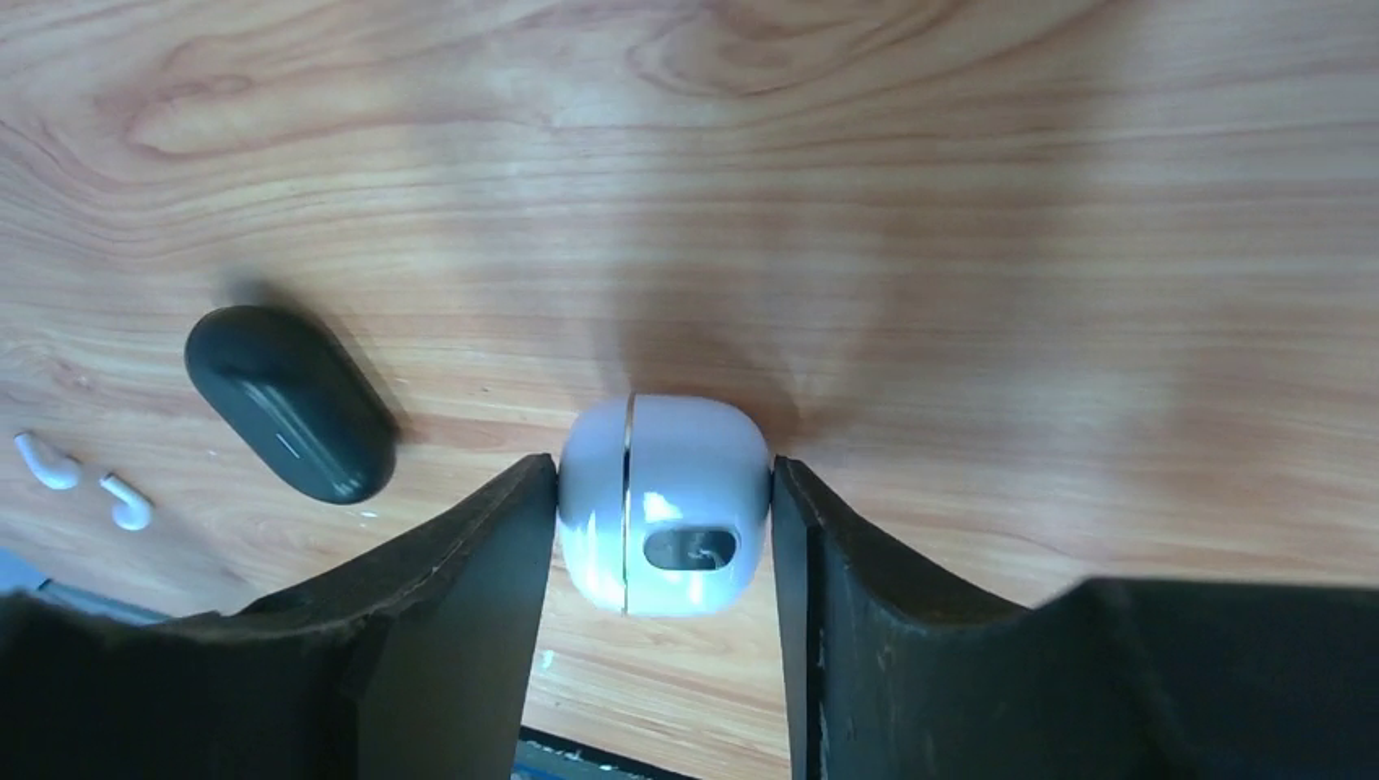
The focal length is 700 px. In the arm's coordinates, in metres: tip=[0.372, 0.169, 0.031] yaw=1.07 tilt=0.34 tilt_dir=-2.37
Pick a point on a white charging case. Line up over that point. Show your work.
White charging case: at (691, 473)
Spot straight below the gripper: (654, 470)
Offset right in the image ≈ 0.009 m
Offset up in the image ≈ 0.010 m
Image right, in the arm's axes = (cos(yaw), sin(yaw)) = (cos(1.07), sin(1.07)) = (0.480, 0.877)
Image up, in the arm's axes = (-sin(yaw), cos(yaw)) = (-0.877, 0.480)
Move = offset right * image right + offset up * image up = 0.009 * (0.480, 0.877) + 0.010 * (-0.877, 0.480) = (-0.004, 0.013) m
Target = tip + move = (0.372, 0.169) + (-0.004, 0.013) = (0.368, 0.182) m
Distance to move = sqrt((-0.004)^2 + 0.013^2) = 0.014 m
Already lined up (within 0.02 m)? 0.014 < 0.02, so yes
